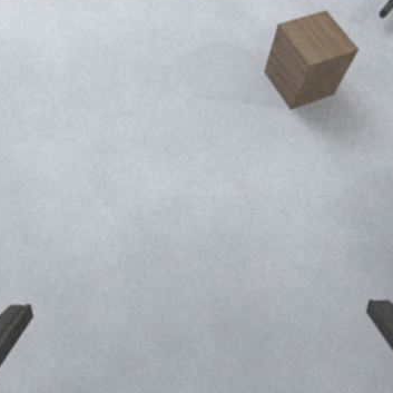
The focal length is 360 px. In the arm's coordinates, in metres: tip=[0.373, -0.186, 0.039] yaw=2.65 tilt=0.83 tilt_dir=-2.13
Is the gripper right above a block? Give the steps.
Block: at (309, 58)
Where the gripper would land if lowered straight down: (195, 323)
Offset right in the image ≈ 0.044 m
Offset up in the image ≈ 0.102 m
Image right, in the arm's axes = (cos(yaw), sin(yaw)) = (cos(2.65), sin(2.65)) = (-0.882, 0.472)
Image up, in the arm's axes = (-sin(yaw), cos(yaw)) = (-0.472, -0.882)
Move = offset right · image right + offset up · image up = 0.044 · (-0.882, 0.472) + 0.102 · (-0.472, -0.882) = (-0.087, -0.069) m
Target = tip + move = (0.373, -0.186) + (-0.087, -0.069) = (0.286, -0.255) m
Length of the move = √((-0.087)² + (-0.069)²) = 0.111 m
Lined up (within 0.02 m)? 0.111 ≥ 0.02, so no
